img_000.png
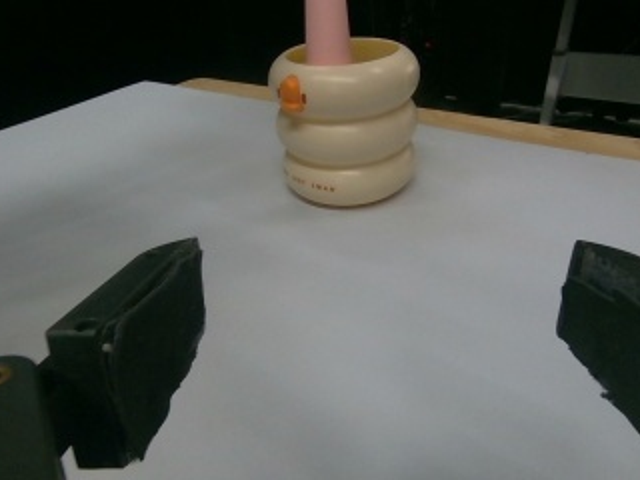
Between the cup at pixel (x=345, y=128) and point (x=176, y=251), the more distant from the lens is the cup at pixel (x=345, y=128).
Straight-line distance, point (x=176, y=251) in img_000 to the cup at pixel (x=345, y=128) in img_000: 211 mm.
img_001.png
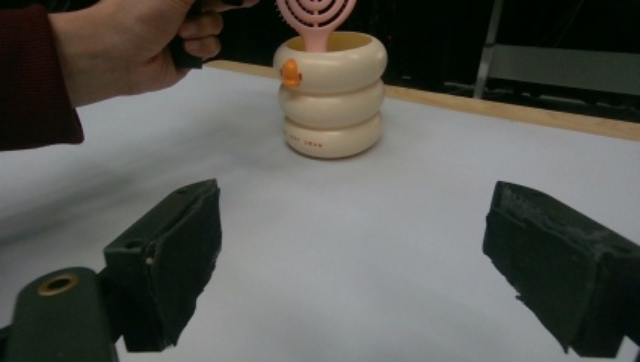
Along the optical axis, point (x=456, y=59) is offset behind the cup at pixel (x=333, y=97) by 1324 mm.
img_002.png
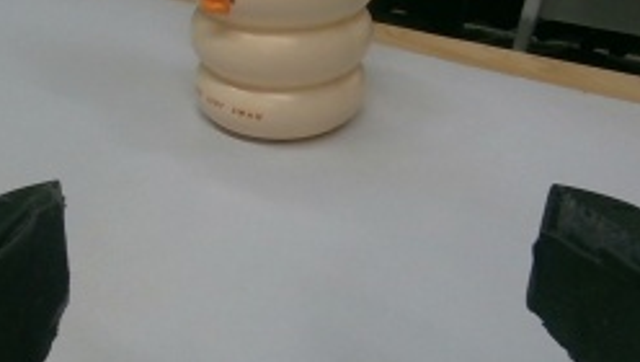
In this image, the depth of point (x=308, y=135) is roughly 314 mm.
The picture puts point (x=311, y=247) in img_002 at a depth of 248 mm.
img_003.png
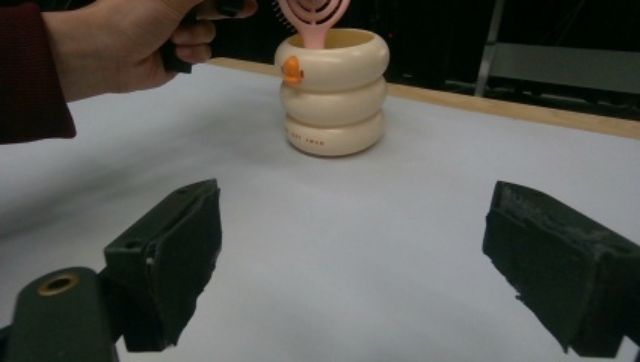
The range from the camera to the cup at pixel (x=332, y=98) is 278 mm.
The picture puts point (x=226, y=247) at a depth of 227 mm.
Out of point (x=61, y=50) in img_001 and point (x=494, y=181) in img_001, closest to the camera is point (x=61, y=50) in img_001.
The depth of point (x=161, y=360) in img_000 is 76 mm.
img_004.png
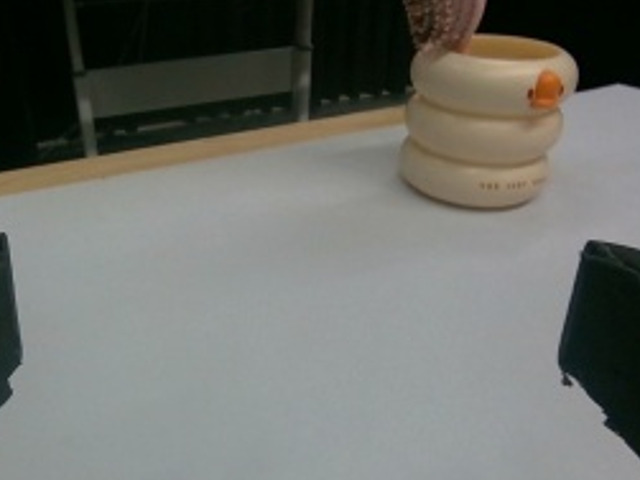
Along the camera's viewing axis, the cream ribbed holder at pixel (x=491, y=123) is 366 mm out.
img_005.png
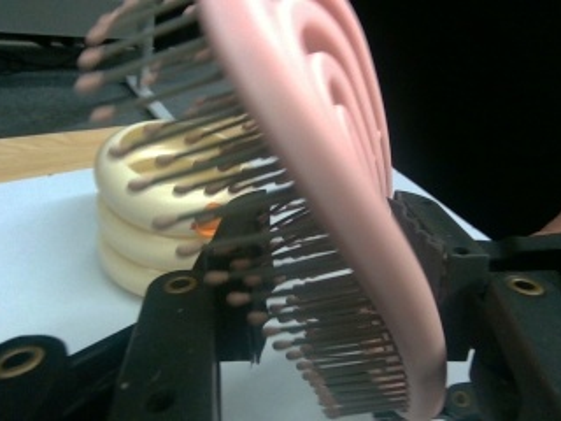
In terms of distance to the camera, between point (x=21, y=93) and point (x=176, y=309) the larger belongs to point (x=21, y=93).
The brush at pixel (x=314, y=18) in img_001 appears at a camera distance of 277 mm.
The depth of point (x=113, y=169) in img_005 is 226 mm.
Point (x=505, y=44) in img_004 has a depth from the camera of 417 mm.
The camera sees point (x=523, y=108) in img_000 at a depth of 1658 mm.
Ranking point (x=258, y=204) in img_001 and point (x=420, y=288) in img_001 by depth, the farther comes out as point (x=258, y=204) in img_001.
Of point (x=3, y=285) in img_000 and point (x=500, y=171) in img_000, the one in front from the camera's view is point (x=3, y=285) in img_000.
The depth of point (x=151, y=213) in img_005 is 222 mm.
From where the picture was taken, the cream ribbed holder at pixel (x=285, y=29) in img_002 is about 278 mm away.
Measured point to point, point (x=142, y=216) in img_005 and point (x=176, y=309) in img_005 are 170 mm apart.
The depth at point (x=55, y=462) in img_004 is 195 mm.
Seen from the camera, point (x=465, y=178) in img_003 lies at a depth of 275 mm.
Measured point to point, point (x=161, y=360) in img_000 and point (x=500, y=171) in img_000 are 323 mm apart.
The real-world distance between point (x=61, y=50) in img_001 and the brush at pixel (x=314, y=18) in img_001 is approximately 182 mm.
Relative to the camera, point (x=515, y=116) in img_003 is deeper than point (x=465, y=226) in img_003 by 175 mm.
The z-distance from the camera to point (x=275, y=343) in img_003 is 170 mm.
